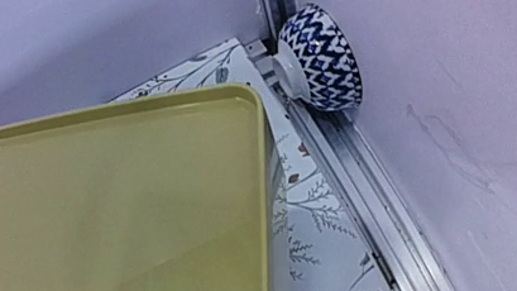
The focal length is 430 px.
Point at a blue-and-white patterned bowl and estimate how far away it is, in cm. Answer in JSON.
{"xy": [317, 70], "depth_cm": 37.2}
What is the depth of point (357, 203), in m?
0.382
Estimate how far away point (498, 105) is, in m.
0.191
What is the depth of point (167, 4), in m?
0.405
